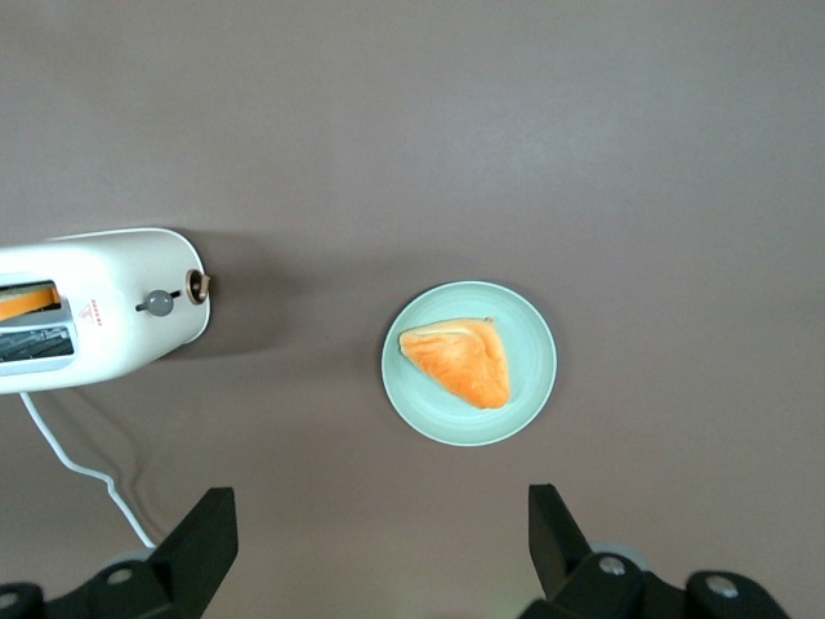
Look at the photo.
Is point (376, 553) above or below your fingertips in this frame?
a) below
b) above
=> a
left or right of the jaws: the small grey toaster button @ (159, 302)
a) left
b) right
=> a
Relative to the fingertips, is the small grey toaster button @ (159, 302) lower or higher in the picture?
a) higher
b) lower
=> a
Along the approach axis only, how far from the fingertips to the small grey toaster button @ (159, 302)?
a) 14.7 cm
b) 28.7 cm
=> b
